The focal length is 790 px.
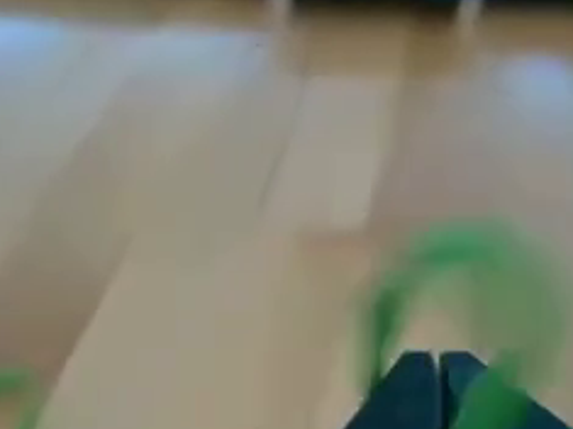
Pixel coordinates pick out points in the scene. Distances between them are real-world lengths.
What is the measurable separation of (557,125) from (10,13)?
31.9 cm

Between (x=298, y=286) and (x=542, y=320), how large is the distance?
9.1 cm

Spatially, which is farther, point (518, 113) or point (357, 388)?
point (518, 113)

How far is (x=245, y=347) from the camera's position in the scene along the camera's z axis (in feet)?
0.921

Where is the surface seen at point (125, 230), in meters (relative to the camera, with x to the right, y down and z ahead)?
(-0.066, 0.007, 0.331)

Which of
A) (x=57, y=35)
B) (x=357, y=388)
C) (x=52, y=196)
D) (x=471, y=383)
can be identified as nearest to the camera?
(x=471, y=383)

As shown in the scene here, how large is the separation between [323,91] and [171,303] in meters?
0.147

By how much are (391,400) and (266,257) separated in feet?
0.747

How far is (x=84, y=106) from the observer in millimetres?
401

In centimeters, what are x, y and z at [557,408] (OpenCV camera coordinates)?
(8.8, 6.3, 25.0)

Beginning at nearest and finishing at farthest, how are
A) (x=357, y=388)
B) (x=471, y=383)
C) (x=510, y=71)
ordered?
(x=471, y=383) → (x=357, y=388) → (x=510, y=71)

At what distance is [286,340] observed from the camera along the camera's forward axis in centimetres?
28.2

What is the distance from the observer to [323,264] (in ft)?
1.008

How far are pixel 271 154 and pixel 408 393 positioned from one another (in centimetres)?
27.7

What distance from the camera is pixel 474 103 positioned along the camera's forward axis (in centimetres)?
37.7

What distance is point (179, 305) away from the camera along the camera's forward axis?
0.299 metres

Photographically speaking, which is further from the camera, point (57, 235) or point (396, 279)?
point (57, 235)

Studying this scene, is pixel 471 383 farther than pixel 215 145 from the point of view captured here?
No

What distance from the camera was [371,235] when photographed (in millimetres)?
317

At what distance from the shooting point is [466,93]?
0.383m

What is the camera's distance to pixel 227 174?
0.353 meters

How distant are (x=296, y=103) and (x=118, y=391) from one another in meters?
0.175

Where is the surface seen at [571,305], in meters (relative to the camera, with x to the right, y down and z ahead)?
(0.105, 0.033, 0.281)
